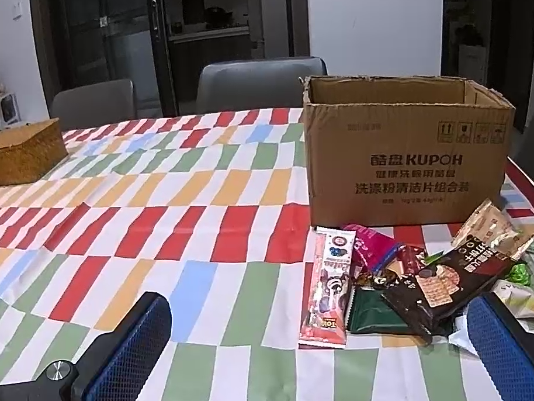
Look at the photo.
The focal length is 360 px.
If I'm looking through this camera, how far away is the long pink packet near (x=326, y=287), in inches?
Somewhere near 12.4 inches.
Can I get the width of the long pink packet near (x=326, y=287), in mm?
Something like 37 millimetres.
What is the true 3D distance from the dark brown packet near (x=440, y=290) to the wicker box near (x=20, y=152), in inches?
My estimate is 31.3 inches.
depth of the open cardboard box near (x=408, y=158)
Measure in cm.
37.3 centimetres, roughly.
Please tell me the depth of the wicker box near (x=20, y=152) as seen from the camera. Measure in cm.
Maybe 55.6 centimetres.
